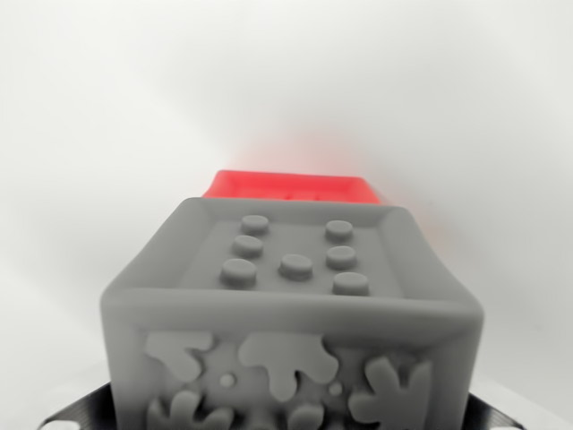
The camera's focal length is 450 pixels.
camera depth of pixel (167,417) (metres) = 0.074
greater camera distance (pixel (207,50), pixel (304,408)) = pixel (207,50)
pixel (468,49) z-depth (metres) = 0.154
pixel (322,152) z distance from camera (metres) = 0.163
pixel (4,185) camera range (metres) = 0.167
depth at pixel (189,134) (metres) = 0.162
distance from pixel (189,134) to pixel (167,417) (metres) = 0.109
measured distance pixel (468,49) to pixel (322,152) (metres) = 0.059
